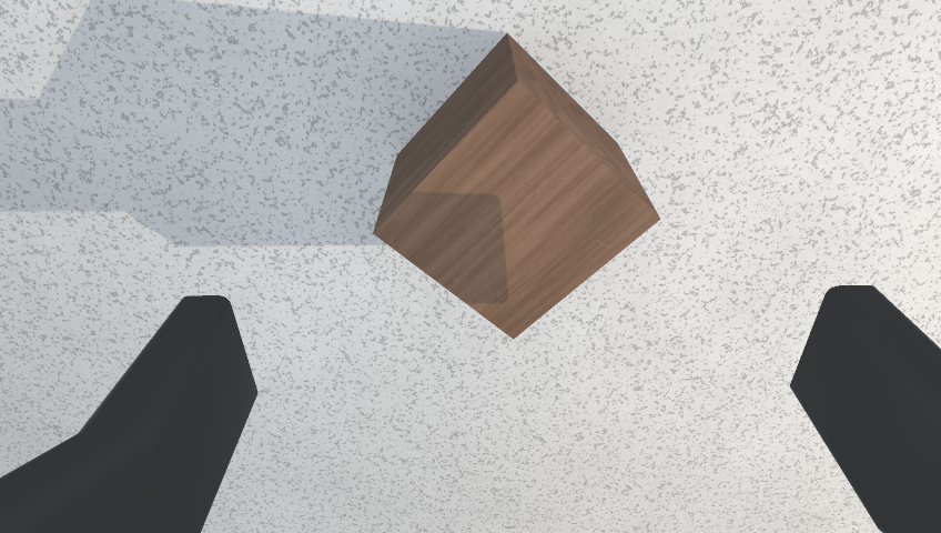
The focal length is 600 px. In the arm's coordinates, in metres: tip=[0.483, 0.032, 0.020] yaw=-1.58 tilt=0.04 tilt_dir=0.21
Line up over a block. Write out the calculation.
Block: at (512, 193)
Where the gripper would land: (515, 263)
Error right in the picture ≈ -0.001 m
Error up in the picture ≈ 0.016 m
Picture right, in the arm's axes = (cos(yaw), sin(yaw)) = (cos(-1.58), sin(-1.58)) = (-0.009, -1.000)
Picture up, in the arm's axes = (-sin(yaw), cos(yaw)) = (1.000, -0.009)
Move = error right · picture right + error up · picture up = -0.001 · (-0.009, -1.000) + 0.016 · (1.000, -0.009) = (0.016, 0.001) m
Target = tip + move = (0.483, 0.032) + (0.016, 0.001) = (0.499, 0.033) m
Distance to move = √(0.016² + 0.001²) = 0.016 m
Lined up before the move (within 0.02 m)? 0.016 < 0.02, so yes
